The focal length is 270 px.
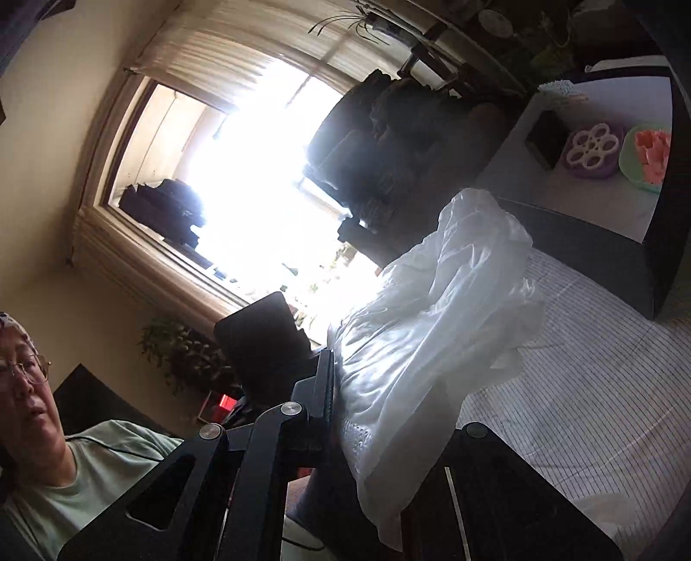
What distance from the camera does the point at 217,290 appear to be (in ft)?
6.430

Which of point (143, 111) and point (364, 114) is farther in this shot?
point (143, 111)

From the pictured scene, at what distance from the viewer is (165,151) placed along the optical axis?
240.7cm

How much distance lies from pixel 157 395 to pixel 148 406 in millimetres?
117

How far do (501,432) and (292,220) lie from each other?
320.2 centimetres

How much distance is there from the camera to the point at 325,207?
3086mm

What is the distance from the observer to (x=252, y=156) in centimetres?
289.5

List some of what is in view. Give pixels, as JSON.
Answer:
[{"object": "black storage box", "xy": [656, 268]}]

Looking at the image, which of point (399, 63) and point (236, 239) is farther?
point (236, 239)

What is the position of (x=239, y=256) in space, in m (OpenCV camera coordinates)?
(-1.282, -0.378, 3.228)

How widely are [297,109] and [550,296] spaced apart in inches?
66.40

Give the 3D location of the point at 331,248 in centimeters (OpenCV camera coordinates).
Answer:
(-10.7, -47.6, 334.2)

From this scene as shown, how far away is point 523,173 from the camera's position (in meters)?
0.369

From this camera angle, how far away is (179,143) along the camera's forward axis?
8.467 ft

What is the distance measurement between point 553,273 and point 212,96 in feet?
6.321

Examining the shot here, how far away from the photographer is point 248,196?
120.25 inches

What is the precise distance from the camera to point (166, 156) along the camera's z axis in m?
2.486

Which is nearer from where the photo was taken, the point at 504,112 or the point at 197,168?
the point at 504,112
